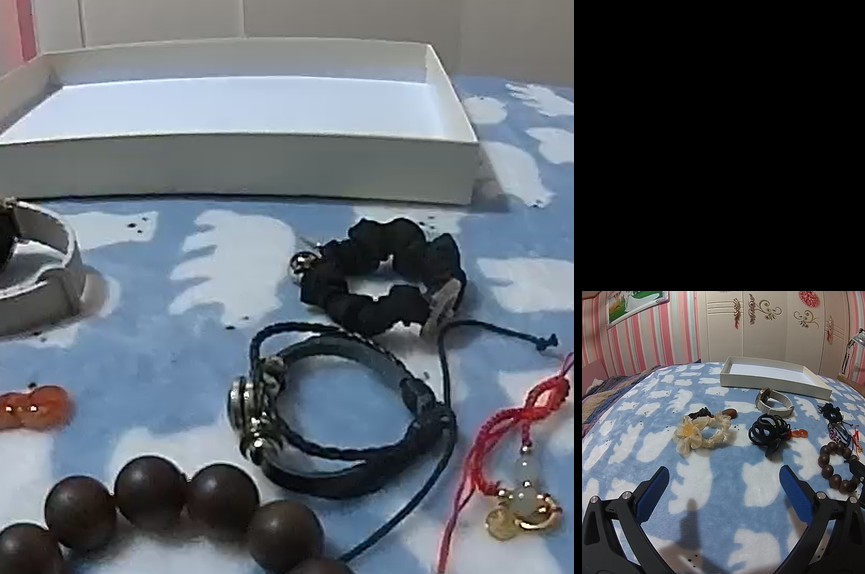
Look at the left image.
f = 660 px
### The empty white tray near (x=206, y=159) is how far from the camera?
31.9cm.

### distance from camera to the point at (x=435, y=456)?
Estimated at 18.0cm.

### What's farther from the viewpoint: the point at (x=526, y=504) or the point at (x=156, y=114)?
the point at (x=156, y=114)

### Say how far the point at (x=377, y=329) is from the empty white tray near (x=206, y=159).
Around 14.2cm.

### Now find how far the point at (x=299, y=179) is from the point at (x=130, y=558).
I'd say 21.1cm.

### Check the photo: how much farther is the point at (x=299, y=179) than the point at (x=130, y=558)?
Close to 16.7cm.

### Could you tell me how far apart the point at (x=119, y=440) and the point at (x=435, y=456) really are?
Looks like 9.4cm.

